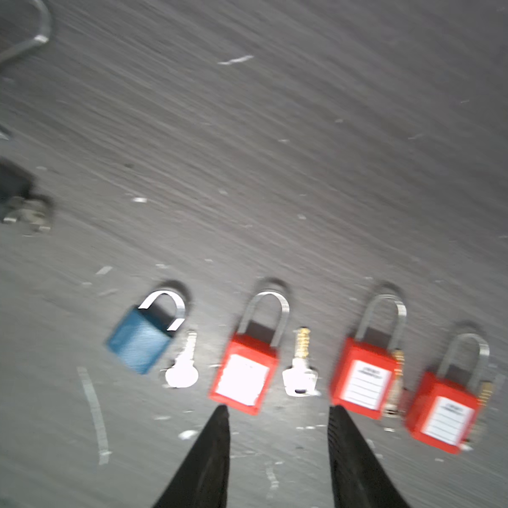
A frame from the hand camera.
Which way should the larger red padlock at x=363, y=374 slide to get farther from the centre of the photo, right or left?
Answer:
Right.
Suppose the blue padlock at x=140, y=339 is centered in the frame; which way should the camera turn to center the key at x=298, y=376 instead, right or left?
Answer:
Right.
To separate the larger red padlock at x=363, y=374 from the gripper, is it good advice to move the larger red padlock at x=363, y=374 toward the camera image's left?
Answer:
No.
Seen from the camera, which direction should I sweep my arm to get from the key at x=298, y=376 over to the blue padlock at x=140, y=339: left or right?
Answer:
Left.
